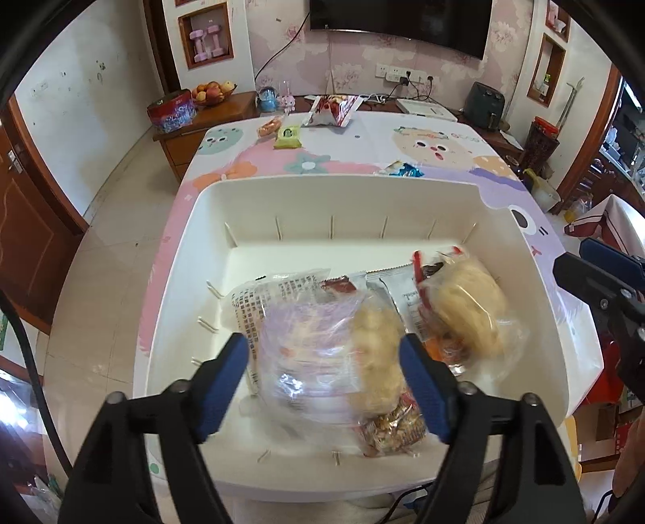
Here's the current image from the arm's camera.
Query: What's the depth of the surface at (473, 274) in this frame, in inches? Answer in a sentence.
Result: Seen from the camera, the surface at (473, 274) lies at a depth of 7.6 in.
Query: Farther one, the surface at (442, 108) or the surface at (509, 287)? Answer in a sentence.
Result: Comparing how far the surface at (442, 108) and the surface at (509, 287) are from the camera, the farther is the surface at (442, 108).
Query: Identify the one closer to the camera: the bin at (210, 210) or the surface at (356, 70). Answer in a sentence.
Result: Between the bin at (210, 210) and the surface at (356, 70), the one more in the foreground is the bin at (210, 210).
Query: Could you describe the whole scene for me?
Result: A large white tub holding clear bags and snack-like packets sits on a table with a colorful cartoon-animal cover, and a few more small packets lie on the table behind it. Black gripper arms with blue pads reach in from the bottom and right of the view. Around the table is a room with a shiny tiled floor, a wooden door, a wall-mounted television and small wall niches.
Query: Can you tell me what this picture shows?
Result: It shows black and blue gripper arms reaching toward a white plastic tub of packaged items on a table in a home.
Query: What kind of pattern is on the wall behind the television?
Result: The wall has a floral pattern on a pale pinkish background.
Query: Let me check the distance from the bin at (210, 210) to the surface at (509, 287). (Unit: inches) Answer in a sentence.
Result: The direct distance between the bin at (210, 210) and the surface at (509, 287) works out to 12.2 in.
